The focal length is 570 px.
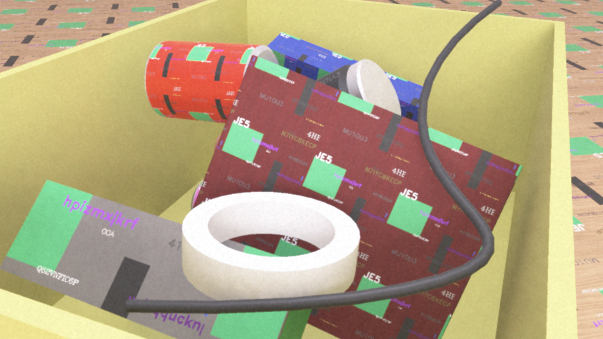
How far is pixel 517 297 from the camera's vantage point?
13.94 inches

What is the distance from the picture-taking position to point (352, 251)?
12.52 inches

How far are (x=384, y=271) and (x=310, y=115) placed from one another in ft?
0.414

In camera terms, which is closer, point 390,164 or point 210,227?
point 210,227

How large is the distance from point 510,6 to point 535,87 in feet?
4.115

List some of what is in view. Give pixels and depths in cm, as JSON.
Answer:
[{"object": "box", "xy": [130, 265], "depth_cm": 37.8}]

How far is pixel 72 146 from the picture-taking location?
0.506 metres

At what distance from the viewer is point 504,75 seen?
2.223 ft

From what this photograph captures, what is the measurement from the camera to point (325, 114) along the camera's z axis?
1.367ft

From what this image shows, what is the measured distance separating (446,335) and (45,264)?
13.08 inches

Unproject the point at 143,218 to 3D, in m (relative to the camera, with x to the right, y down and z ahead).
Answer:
(-0.107, 0.033, 0.389)

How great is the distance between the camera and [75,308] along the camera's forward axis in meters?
0.520

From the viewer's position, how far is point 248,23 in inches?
30.47

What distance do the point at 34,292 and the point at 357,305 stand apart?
283 millimetres

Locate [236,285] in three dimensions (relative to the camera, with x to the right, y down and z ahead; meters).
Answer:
(-0.033, 0.060, 0.297)

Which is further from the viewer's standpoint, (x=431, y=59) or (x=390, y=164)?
(x=431, y=59)

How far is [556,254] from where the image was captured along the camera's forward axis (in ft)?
0.803

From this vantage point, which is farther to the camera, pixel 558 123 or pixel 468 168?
pixel 468 168
